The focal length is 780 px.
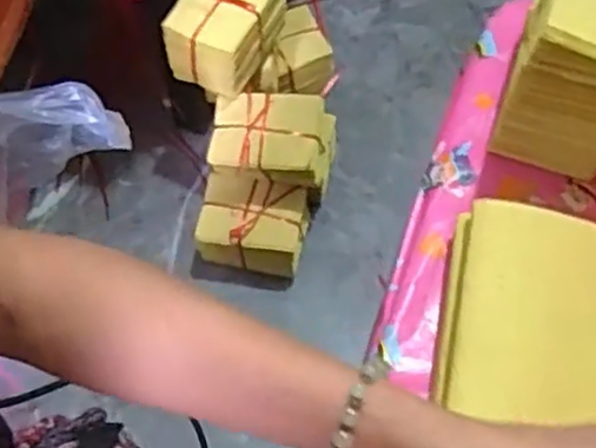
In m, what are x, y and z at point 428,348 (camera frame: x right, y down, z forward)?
(0.080, 0.076, 0.478)

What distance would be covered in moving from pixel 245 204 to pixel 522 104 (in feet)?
2.545

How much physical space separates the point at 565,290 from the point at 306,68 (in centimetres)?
97.8

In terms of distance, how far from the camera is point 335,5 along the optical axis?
155.6 centimetres

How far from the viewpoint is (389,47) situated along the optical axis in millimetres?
1494

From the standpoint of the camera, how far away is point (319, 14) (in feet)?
5.168

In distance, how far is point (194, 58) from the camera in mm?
1135

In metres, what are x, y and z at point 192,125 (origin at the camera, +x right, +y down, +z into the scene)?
(-0.192, -0.179, 1.411)

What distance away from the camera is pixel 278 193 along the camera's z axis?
4.024 ft

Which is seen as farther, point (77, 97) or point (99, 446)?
point (77, 97)

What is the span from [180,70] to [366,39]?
489mm

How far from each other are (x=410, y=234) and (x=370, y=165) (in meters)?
0.869

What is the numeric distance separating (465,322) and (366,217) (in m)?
0.882

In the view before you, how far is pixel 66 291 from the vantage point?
13.39 inches

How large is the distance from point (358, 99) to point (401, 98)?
3.10 inches

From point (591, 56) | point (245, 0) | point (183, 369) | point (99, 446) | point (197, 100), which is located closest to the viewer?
point (183, 369)

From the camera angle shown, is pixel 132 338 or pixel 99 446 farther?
pixel 99 446

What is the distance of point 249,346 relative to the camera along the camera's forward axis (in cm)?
33.3

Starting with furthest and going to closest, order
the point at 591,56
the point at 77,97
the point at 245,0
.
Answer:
the point at 245,0 → the point at 77,97 → the point at 591,56

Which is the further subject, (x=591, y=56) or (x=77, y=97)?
(x=77, y=97)

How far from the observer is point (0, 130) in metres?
0.885

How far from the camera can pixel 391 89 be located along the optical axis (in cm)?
145.6

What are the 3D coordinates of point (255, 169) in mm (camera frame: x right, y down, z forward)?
(-66, -83, 1181)
